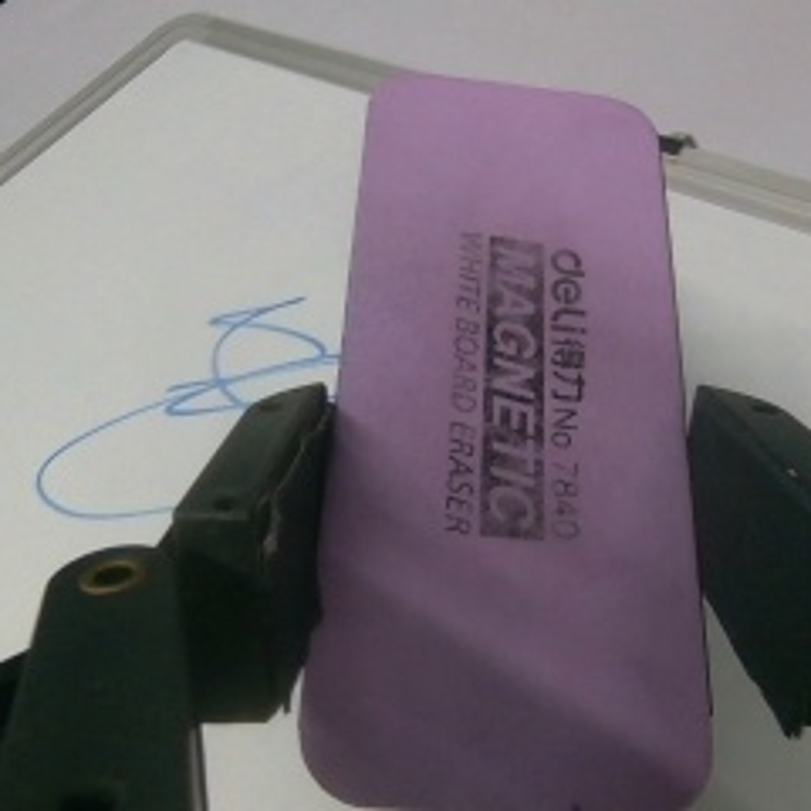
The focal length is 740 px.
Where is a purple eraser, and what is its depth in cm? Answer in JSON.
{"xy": [508, 684], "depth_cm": 8.2}
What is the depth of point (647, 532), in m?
0.089
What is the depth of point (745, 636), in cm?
8.3
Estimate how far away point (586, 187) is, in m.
0.109
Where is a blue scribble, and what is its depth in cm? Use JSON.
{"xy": [201, 397], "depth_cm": 22.3}
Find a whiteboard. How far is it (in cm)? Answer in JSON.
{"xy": [1, 413], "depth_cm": 23.9}
